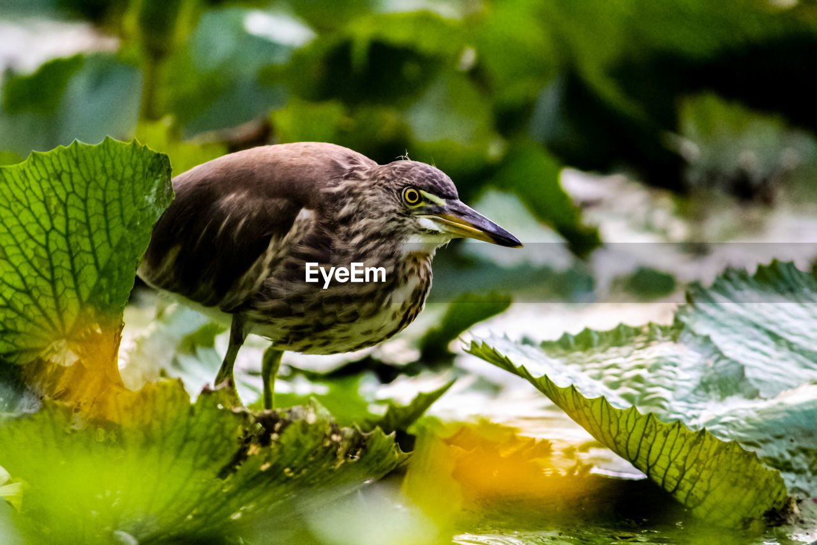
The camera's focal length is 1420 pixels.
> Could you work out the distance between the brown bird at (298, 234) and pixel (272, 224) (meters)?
They're about 0.021 meters apart.
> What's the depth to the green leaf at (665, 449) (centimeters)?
Approximately 97.2 centimeters.
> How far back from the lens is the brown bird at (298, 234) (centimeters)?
101.8 centimeters or so.
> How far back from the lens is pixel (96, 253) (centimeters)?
I'd say 92.7 centimeters.
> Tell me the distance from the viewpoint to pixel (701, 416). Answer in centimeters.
The depth is 108.6 centimeters.
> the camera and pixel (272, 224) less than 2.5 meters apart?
Yep
